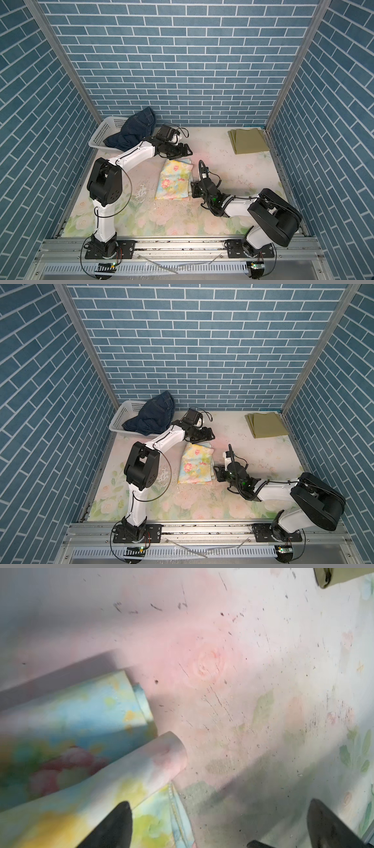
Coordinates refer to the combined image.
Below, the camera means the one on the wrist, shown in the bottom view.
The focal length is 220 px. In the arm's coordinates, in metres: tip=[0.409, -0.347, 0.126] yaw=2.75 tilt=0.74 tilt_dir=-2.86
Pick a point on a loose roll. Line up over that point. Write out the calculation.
Loose roll: at (164, 758)
Going straight down, the gripper lands at: (155, 755)
Offset right in the picture ~ 0.005 m
Offset up in the picture ~ -0.002 m
Picture right, in the arm's axes = (cos(yaw), sin(yaw)) = (cos(2.75), sin(2.75)) = (-0.924, 0.382)
Picture up, in the arm's axes = (-sin(yaw), cos(yaw)) = (-0.382, -0.924)
Move = offset right * picture right + offset up * picture up = 0.005 * (-0.924, 0.382) + (-0.002) * (-0.382, -0.924) = (-0.004, 0.004) m
Goal = tip + move = (0.409, -0.347) + (-0.004, 0.004) = (0.405, -0.343) m
Length of the move = sqrt((-0.004)**2 + 0.004**2) = 0.006 m
Lined up before moving (within 0.02 m)? 0.006 < 0.02, so yes
